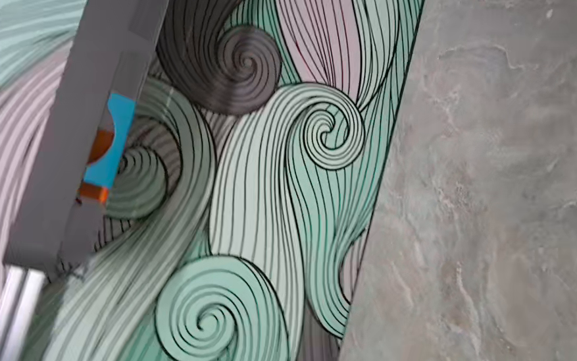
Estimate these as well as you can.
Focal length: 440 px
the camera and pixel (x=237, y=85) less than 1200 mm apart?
Yep
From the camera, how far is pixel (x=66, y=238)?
I'd say 410 mm.
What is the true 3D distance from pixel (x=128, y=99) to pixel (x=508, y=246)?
Estimated: 367 mm.
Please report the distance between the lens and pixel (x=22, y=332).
It's roughly 507 mm from the lens.
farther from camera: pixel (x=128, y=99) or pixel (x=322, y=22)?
Pixel (x=322, y=22) is farther.
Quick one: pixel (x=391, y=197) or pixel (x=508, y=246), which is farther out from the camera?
Pixel (x=391, y=197) is farther.
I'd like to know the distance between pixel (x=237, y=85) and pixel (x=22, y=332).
It's about 352 mm.
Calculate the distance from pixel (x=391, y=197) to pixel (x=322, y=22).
They're about 264 mm apart.
